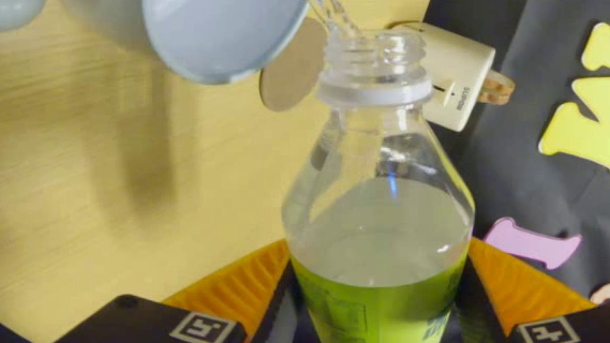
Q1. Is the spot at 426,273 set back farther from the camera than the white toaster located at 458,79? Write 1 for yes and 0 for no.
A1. 0

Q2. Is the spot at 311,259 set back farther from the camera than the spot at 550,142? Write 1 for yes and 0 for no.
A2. 0

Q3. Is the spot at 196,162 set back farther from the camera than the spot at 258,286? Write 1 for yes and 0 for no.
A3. 1

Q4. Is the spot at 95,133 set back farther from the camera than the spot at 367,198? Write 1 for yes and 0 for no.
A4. 1

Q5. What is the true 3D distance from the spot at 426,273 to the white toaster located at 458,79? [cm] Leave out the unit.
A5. 38.5

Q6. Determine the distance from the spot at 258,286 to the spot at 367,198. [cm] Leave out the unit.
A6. 5.5

